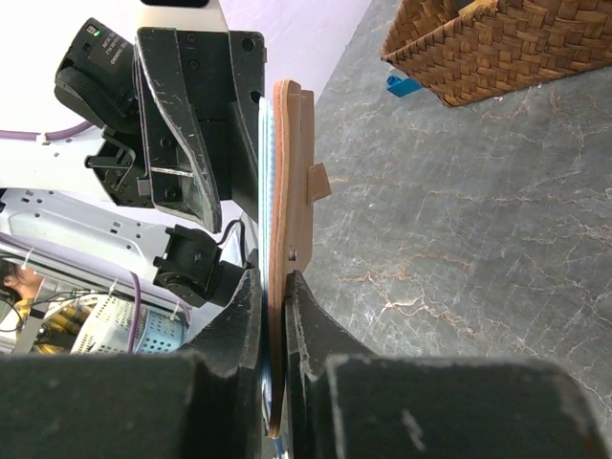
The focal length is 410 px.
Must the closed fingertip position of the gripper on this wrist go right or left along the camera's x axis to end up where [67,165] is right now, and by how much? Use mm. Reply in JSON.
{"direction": "left", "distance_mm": 208}

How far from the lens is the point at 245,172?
21.9cm

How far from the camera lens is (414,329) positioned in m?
0.299

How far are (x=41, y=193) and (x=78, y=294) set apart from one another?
436mm

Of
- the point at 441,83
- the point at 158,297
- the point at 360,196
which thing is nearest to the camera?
the point at 441,83

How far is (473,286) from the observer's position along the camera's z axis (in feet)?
0.887

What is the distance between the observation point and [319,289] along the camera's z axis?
1.461 feet

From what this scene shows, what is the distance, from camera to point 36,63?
66.5cm

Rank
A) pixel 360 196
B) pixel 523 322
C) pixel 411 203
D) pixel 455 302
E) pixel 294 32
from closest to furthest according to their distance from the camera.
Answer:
pixel 523 322, pixel 455 302, pixel 411 203, pixel 360 196, pixel 294 32

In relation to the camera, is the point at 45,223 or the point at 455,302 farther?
the point at 45,223

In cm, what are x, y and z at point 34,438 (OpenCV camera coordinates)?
(-2.0, 1.5, 2.9)

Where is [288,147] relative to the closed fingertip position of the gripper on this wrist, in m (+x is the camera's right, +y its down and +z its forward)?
(0.007, -0.038, -0.044)

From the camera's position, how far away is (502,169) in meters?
0.291

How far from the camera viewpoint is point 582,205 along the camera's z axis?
23.0 cm

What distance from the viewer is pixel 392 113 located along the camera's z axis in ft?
1.526

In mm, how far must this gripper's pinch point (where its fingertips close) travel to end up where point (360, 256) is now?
260

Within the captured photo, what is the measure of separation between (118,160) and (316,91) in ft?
1.596

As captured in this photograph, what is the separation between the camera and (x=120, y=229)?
502mm

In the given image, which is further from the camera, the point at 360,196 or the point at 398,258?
the point at 360,196

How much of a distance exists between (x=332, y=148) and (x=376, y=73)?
0.114 metres

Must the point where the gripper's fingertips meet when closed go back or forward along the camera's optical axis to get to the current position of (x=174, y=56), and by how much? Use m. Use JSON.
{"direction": "forward", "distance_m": 0.064}

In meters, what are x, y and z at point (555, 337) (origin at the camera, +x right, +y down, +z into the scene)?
(0.124, 0.054, 0.213)

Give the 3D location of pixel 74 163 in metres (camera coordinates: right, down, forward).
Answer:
(-0.211, -0.060, 0.362)

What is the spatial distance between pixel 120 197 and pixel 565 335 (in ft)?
1.160

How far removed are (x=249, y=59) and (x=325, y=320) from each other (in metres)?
0.185

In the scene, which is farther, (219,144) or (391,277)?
(391,277)

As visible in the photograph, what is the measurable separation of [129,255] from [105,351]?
1.349 feet
